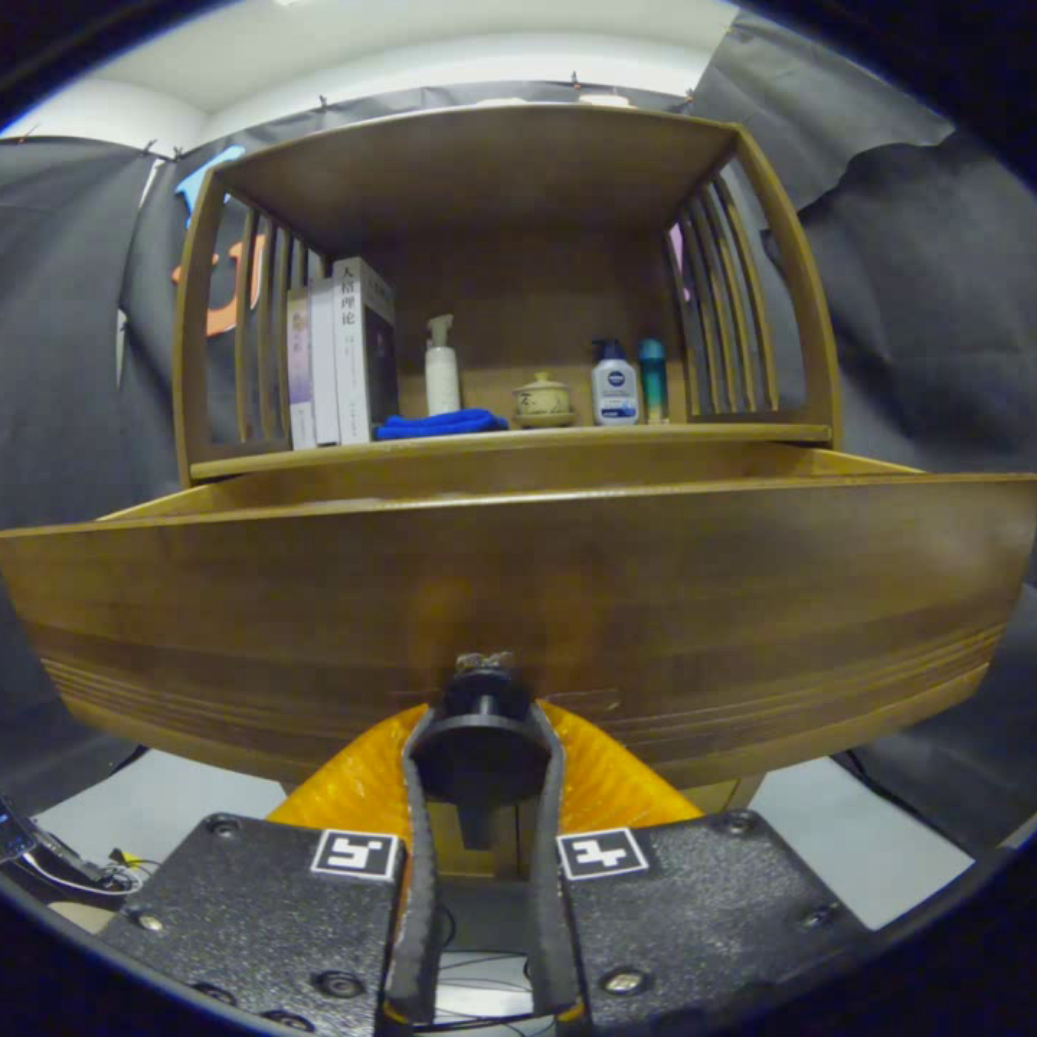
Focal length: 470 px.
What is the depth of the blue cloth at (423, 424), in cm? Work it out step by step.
True span ≈ 14.4 cm
Edges: (375, 429), (500, 417)
Span in the image = √((500 − 375)² + (429 − 417)²) = 126 px
Distance = focal length × true span ÷ span in the image = 470 × 14.4 ÷ 126 = 53.7 cm
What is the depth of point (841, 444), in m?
0.27
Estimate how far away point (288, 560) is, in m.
0.14
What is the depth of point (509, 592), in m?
0.14
